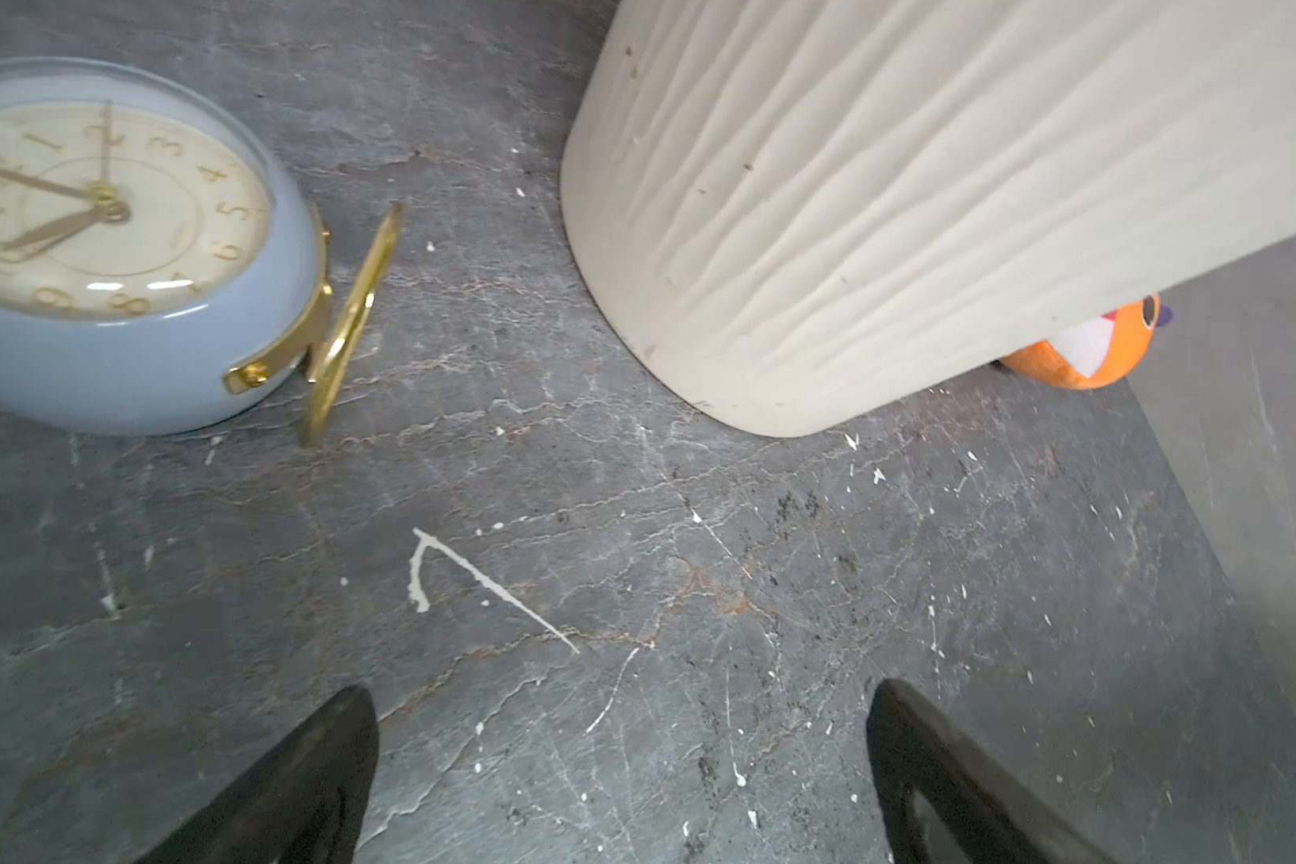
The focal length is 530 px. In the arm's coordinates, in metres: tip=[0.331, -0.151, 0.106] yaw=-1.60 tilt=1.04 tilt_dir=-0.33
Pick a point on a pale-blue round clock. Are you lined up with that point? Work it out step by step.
Pale-blue round clock: pixel (88, 239)
Spot straight below the gripper: (483, 731)
Offset right in the image ≈ -0.118 m
Offset up in the image ≈ 0.095 m
Image right, in the arm's axes = (cos(yaw), sin(yaw)) = (cos(-1.60), sin(-1.60)) = (-0.029, -1.000)
Image up, in the arm's axes = (-sin(yaw), cos(yaw)) = (1.000, -0.029)
Move = offset right × image right + offset up × image up = -0.118 × (-0.029, -1.000) + 0.095 × (1.000, -0.029) = (0.098, 0.115) m
New position = tip + move = (0.331, -0.151) + (0.098, 0.115) = (0.429, -0.036) m
Distance to move = √(0.098² + 0.115²) = 0.151 m
Lined up (within 0.02 m)? 0.151 ≥ 0.02, so no
